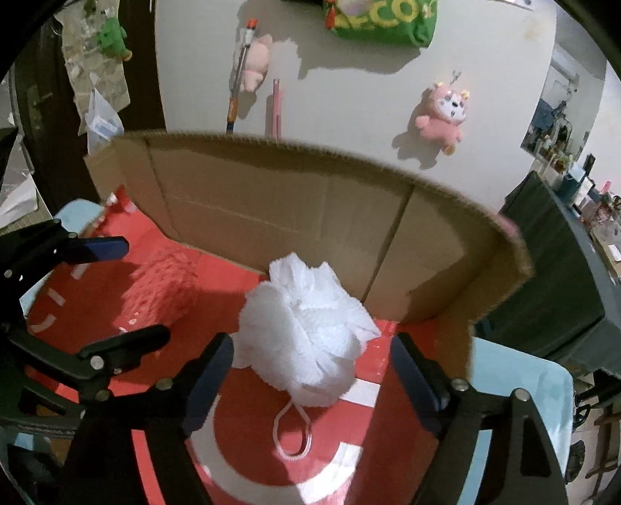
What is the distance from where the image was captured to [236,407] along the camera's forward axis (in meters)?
0.15

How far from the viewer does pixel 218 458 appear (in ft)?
0.40

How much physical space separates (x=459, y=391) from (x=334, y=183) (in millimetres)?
123

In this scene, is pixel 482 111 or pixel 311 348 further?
pixel 482 111

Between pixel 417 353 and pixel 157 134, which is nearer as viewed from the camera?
pixel 417 353

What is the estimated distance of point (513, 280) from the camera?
0.324ft

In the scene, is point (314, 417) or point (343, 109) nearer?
point (314, 417)

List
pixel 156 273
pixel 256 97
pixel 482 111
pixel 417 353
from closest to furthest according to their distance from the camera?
pixel 417 353 → pixel 156 273 → pixel 482 111 → pixel 256 97

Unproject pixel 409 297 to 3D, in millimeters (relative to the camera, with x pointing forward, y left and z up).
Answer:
(180, -79, -35)

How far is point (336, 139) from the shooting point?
36.16 inches

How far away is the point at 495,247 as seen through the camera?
11.6 cm

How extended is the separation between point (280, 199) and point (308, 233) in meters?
0.03

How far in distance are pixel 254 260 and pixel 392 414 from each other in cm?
18.1

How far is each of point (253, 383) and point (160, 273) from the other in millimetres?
115

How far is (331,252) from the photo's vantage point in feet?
0.59

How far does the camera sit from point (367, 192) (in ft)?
0.44

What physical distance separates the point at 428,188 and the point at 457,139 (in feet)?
2.64

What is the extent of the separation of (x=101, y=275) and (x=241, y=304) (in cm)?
16.3

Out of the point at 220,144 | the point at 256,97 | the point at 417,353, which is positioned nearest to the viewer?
the point at 417,353

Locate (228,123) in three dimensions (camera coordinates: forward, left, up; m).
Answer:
(0.832, 0.322, 0.519)

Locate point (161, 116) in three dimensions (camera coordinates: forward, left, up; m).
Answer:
(1.056, 0.863, 0.815)

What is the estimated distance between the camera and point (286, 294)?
15.1 cm

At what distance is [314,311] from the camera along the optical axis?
144 millimetres
